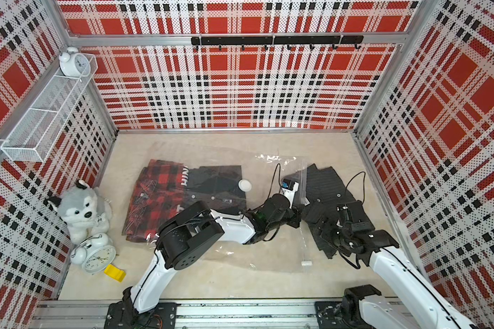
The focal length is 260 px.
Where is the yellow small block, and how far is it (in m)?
(119, 275), 0.808 m
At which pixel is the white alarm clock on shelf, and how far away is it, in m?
(72, 63), 0.810 m
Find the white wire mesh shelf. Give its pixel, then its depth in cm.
(31, 140), 69.3 cm
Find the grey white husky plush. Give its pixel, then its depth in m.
(85, 213), 0.784 m
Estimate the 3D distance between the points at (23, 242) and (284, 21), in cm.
105.6
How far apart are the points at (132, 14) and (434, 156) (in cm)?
109.3
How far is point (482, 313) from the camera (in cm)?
68.6
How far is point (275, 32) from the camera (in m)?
0.919
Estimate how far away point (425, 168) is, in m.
0.871
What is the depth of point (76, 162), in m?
0.978
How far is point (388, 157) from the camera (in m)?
1.071
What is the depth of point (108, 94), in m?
1.114
